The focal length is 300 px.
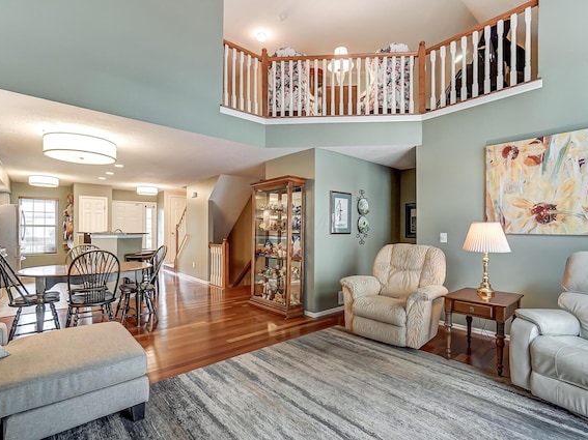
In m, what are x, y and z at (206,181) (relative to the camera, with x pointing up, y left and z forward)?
(0.86, 1.95, 6.62)

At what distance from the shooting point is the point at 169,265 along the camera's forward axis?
910cm

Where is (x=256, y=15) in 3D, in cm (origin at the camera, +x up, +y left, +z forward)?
(344, 63, 498)

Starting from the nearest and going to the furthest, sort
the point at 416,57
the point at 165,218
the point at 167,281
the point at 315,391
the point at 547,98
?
the point at 315,391 → the point at 547,98 → the point at 416,57 → the point at 167,281 → the point at 165,218

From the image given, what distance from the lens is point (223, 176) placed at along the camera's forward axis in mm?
6116

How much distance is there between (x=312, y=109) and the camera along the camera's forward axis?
4.23 meters

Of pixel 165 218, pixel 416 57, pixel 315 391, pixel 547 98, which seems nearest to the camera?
pixel 315 391

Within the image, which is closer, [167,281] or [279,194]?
[279,194]

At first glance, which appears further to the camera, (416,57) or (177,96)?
(416,57)

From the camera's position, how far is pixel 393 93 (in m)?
4.03

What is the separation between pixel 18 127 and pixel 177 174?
2923 mm

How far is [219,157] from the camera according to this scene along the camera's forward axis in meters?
4.67

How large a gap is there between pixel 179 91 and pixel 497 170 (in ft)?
12.0

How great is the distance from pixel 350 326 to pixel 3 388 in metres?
2.88

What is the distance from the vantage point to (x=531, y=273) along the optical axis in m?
3.14

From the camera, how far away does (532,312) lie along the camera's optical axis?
229 cm

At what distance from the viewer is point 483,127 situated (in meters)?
3.50

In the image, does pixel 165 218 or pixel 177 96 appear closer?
pixel 177 96

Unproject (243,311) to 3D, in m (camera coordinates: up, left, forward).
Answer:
(-1.38, 0.77, 4.48)

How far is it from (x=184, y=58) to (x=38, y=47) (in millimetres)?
1285

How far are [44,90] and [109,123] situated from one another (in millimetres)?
630

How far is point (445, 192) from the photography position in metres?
3.85

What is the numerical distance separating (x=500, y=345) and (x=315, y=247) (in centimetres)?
231
